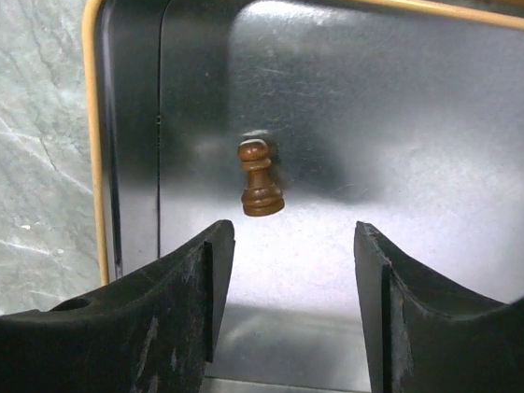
If the hand keeps moving straight where it points, how far until the fingertips are level with the dark pawn seen at (x=261, y=179)?
1.8 centimeters
distance from fingertips to the tray seen at (x=96, y=144)?
7.3 centimeters
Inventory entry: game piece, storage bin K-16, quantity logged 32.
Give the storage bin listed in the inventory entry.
Bin K-16
Say whether the arm needs to shift left or right to align with the dark pawn seen at (x=261, y=179).
left
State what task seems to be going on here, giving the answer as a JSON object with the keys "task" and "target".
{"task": "picking up or placing an object", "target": "brown chess pawn"}
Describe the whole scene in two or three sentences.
A brown chess pawn is in a shiny grey metal tray with a tan-coloured rim. Two black gripper fingers reach in from the bottom of the view, open on either side. A grey-green surface with pale veins is visible to the left of the tray.
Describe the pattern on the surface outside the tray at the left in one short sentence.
It is grey-green with pale, marble-like veins and mottling.
